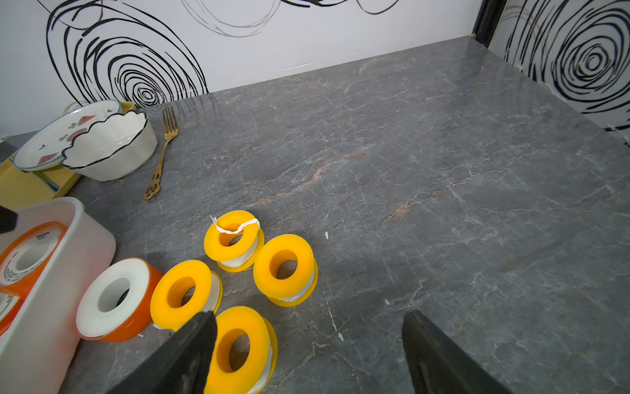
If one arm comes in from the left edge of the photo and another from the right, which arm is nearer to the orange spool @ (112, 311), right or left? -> left
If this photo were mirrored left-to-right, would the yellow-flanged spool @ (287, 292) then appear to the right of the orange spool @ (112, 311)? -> no
